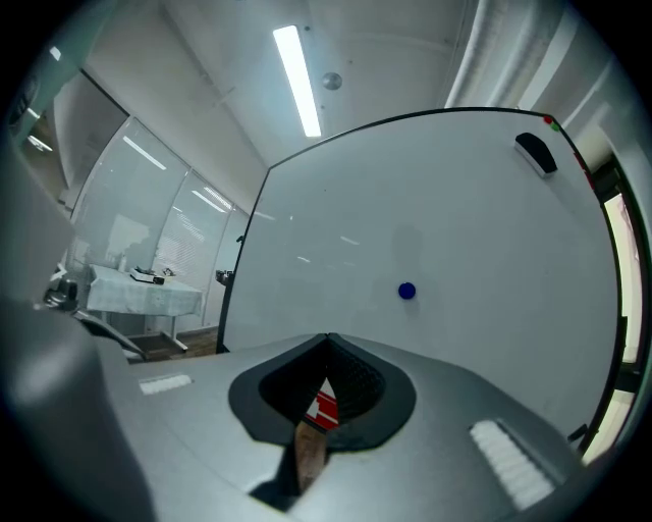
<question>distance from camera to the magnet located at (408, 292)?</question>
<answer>0.9 feet.</answer>
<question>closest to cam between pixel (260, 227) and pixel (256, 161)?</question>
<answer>Pixel (260, 227).</answer>
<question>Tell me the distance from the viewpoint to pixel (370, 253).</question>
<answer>1.0 feet.</answer>
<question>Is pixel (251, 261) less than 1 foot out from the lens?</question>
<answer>No.</answer>
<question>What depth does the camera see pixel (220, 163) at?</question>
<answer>6.6 feet.</answer>
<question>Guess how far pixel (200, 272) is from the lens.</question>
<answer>6.7 feet.</answer>
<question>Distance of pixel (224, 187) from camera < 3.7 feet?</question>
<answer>No.</answer>
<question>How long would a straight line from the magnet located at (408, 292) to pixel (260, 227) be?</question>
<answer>1.9 feet.</answer>
